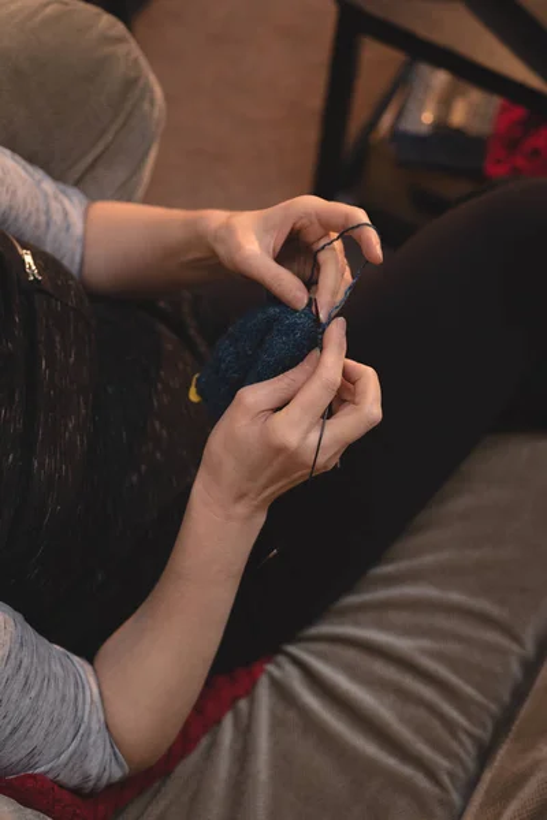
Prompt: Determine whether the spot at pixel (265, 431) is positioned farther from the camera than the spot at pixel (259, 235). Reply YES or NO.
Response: NO

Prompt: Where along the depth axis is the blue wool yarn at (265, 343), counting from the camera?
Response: 83.1 centimeters

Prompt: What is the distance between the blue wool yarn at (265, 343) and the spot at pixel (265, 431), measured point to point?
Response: 8.0 centimeters

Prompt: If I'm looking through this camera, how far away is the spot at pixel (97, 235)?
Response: 102.8 centimeters

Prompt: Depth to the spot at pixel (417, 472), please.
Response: 97.8 centimeters

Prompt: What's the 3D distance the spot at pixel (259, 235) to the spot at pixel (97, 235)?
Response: 18.7 centimeters

